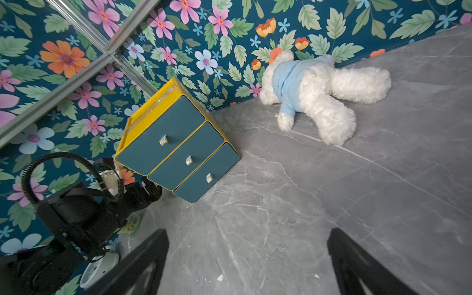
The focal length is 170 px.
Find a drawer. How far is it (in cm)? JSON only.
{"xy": [225, 157], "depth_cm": 44.5}
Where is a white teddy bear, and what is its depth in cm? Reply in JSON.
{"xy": [300, 84], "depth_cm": 36.4}
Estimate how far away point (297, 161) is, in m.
0.374
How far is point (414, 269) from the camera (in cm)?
20.0
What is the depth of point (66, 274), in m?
0.277
